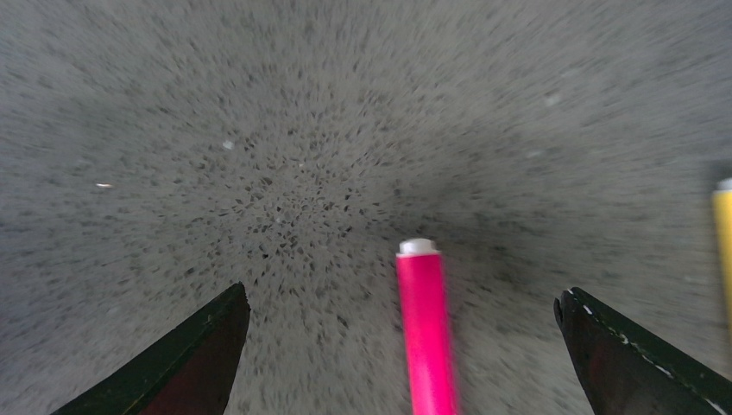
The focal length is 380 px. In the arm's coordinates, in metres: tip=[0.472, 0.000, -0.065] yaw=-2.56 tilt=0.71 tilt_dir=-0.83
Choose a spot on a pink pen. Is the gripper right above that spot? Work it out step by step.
Pink pen: pixel (423, 294)
Where the gripper would land: (400, 297)
Gap right in the picture ≈ 0.007 m
Gap up in the picture ≈ 0.001 m
Picture right, in the arm's axes = (cos(yaw), sin(yaw)) = (cos(-2.56), sin(-2.56)) = (-0.836, -0.549)
Picture up, in the arm's axes = (-sin(yaw), cos(yaw)) = (0.549, -0.836)
Move = gap right × picture right + gap up × picture up = 0.007 × (-0.836, -0.549) + 0.001 × (0.549, -0.836) = (-0.005, -0.005) m
New position = tip + move = (0.472, 0.000) + (-0.005, -0.005) = (0.467, -0.005) m
Length of the move = √((-0.005)² + (-0.005)²) = 0.007 m
Lined up (within 0.02 m)? 0.007 < 0.02, so yes
